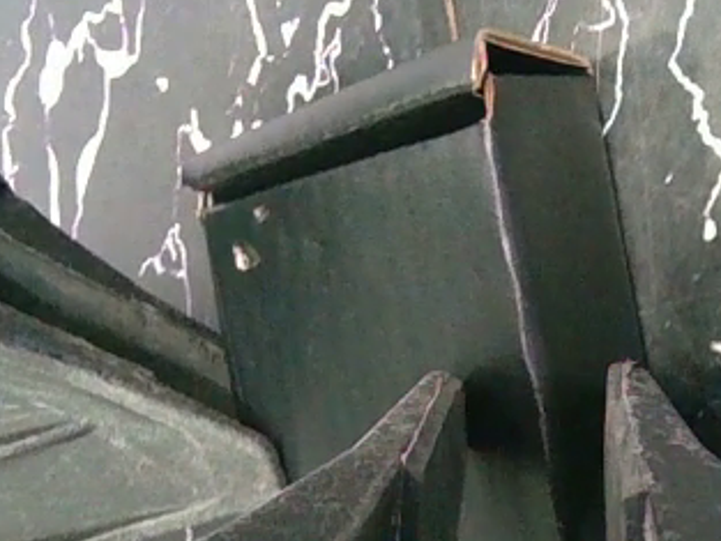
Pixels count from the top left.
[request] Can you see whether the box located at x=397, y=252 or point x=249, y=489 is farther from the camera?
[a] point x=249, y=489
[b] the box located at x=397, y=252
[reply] [a] point x=249, y=489
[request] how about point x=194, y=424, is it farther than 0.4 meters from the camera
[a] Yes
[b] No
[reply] [b] No
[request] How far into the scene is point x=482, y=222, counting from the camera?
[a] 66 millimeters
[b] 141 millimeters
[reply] [b] 141 millimeters
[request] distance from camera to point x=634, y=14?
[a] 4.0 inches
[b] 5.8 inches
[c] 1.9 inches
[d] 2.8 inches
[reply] [b] 5.8 inches
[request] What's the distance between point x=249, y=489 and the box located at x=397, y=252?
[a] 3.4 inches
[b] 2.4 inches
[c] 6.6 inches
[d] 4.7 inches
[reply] [b] 2.4 inches
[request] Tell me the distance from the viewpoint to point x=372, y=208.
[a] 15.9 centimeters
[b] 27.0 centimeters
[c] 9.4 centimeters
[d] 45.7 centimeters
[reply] [a] 15.9 centimeters
